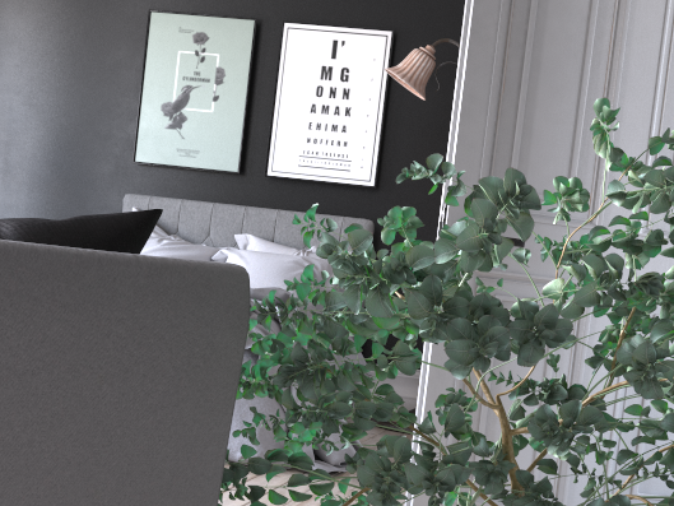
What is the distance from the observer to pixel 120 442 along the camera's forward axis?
1184 millimetres

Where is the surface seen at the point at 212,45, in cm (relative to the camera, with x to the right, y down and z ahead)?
(-86, -143, 808)

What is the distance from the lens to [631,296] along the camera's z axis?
1.61 metres

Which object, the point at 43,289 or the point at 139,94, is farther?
the point at 139,94

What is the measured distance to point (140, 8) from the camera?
826cm

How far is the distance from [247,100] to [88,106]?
3.94 ft

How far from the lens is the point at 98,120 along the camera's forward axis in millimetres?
8285

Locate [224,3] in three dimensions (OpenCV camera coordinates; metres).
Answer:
(-0.77, -1.73, 8.13)

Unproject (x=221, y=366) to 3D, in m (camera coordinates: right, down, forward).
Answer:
(-0.13, 0.13, 1.26)

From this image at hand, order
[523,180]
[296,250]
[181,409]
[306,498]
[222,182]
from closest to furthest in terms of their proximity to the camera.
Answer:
[523,180] → [181,409] → [306,498] → [296,250] → [222,182]

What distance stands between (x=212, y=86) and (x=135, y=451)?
703 centimetres

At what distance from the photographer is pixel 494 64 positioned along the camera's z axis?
131 inches

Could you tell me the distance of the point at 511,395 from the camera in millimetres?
1548

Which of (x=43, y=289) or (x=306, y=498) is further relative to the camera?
(x=306, y=498)

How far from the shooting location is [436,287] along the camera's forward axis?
1138mm

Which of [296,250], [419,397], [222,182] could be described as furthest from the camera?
[222,182]

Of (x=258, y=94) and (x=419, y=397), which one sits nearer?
(x=419, y=397)

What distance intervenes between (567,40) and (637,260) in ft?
5.70

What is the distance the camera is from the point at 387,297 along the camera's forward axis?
1.14 m

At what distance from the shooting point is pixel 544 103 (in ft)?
11.0

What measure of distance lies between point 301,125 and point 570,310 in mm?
6768

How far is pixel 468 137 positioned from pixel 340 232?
437 centimetres

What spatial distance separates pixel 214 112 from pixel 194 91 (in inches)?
8.5
